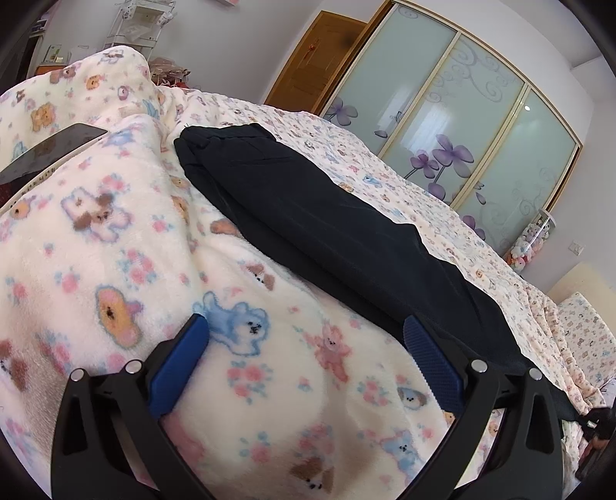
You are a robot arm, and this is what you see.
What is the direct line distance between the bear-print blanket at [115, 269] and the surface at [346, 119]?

~243.7 cm

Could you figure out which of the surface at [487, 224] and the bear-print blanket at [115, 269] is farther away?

That's the surface at [487, 224].

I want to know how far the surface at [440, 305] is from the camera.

Estimated at 24.2 cm.

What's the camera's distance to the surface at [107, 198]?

About 9.4 cm.

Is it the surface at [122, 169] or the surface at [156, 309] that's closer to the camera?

The closer one is the surface at [156, 309].

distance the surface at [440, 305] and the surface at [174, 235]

Best guess: 27.3 cm.

